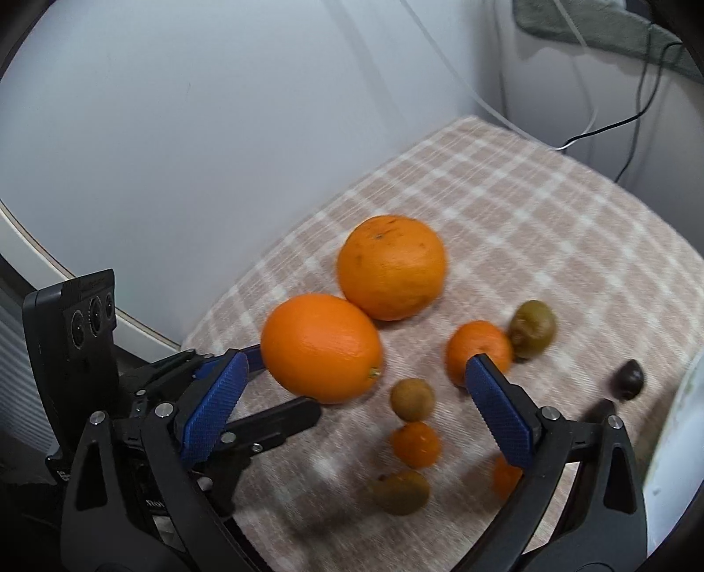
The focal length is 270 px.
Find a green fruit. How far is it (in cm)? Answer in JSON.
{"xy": [533, 326], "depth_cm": 12.3}
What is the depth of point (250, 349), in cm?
18.2
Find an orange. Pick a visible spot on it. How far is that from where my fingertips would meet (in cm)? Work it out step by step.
Where the fingertips would meet: at (356, 352), depth ≈ 12.9 cm
Orange: at (392, 263), depth ≈ 14.9 cm
Ahead = object depth - fingertip depth = 14.9 - 12.9 = 2.0 cm
Right of the fingertips ≈ 2.0 cm
Down from the fingertips ≈ -4.5 cm
Straight-line distance = √(ahead² + right² + down²) = √(2.0² + 2.0² + (-4.5)²) = 5.3 cm
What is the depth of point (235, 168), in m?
0.21
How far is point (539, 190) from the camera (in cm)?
19.6
